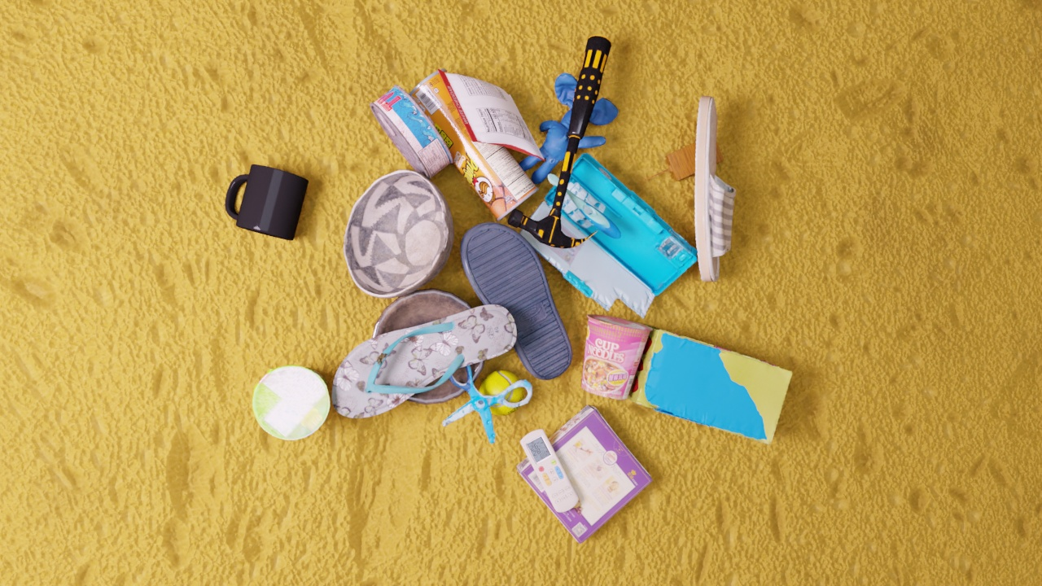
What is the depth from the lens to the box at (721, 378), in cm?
112.1
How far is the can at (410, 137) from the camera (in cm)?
103.1
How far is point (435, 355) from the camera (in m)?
0.97
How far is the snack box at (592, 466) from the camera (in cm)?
111.3
